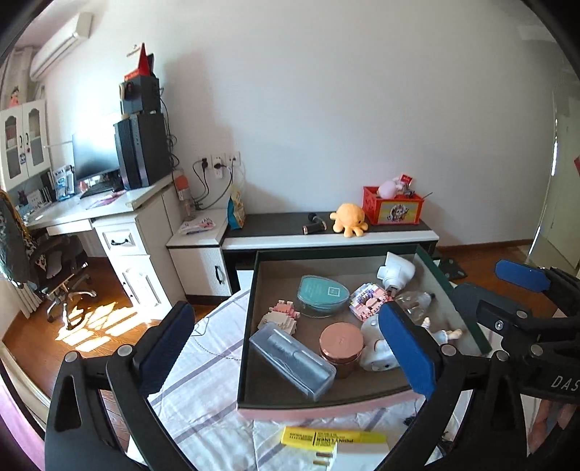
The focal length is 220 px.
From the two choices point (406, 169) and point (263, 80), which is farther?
point (406, 169)

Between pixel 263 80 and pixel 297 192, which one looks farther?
pixel 297 192

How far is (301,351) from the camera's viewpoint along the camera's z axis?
0.632 feet

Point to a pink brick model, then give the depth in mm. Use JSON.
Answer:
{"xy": [366, 301], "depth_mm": 272}

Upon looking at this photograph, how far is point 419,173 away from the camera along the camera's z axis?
122.9 cm

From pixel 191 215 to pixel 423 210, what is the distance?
1539 millimetres

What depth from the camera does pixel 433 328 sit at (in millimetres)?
243

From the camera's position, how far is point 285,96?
1.027m

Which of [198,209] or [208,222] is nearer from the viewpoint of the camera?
[208,222]

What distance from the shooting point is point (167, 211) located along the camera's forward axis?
3.384ft

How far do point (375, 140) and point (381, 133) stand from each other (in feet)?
0.177

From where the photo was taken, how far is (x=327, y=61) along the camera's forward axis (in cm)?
92.5

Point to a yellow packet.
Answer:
[334,438]

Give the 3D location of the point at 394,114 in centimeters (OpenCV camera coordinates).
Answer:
(65.5, -73.4, 106.0)

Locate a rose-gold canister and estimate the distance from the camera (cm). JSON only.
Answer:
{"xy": [342, 348], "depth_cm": 19.3}

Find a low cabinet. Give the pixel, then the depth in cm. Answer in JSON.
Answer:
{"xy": [326, 236], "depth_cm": 108.1}

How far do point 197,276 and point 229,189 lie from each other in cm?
52.8

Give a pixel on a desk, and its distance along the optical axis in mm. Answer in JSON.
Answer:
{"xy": [109, 207], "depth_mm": 741}

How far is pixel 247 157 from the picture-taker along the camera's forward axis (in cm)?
118.8

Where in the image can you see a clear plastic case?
[292,357]

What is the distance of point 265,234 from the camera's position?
3.679ft

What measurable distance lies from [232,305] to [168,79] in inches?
52.38

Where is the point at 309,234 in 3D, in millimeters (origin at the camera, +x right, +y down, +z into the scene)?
(122, -18, 1096)
